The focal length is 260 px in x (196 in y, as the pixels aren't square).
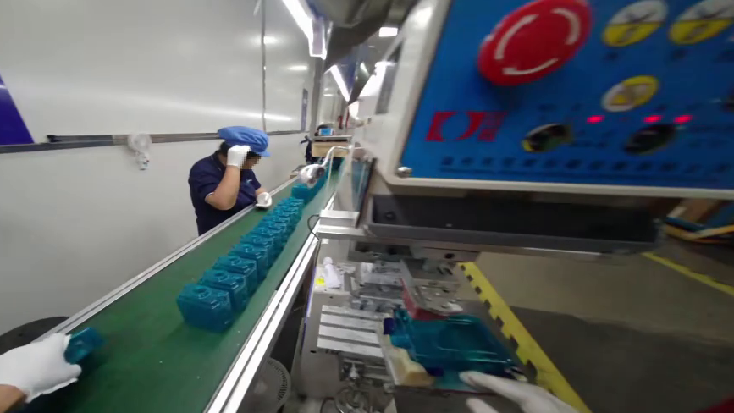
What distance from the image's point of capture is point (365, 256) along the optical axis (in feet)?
1.709

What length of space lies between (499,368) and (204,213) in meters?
1.322

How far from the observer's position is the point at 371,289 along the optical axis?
1.932ft

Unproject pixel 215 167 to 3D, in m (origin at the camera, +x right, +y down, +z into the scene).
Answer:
(-0.697, -0.259, 1.150)

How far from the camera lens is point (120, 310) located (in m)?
0.431

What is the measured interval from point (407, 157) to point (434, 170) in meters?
0.022

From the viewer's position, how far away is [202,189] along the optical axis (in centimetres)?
107.1

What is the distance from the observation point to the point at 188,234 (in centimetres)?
179.9

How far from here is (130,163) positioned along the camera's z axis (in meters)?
1.273

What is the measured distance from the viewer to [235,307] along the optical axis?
18.33 inches

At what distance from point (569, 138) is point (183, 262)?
0.853 meters

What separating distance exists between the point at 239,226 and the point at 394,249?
0.840 meters

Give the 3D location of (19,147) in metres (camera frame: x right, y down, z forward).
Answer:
(-1.471, -0.383, 0.803)

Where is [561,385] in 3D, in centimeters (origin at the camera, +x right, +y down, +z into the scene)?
(91.6, 116.4, 148.7)

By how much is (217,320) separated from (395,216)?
1.428 ft

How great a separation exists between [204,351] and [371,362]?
31.1 cm

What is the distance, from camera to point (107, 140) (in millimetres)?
1227

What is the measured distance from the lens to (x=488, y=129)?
20.2cm
